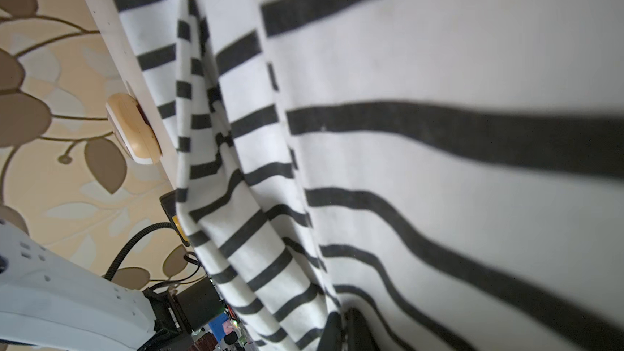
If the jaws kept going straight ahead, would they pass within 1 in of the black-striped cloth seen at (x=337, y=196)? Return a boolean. False
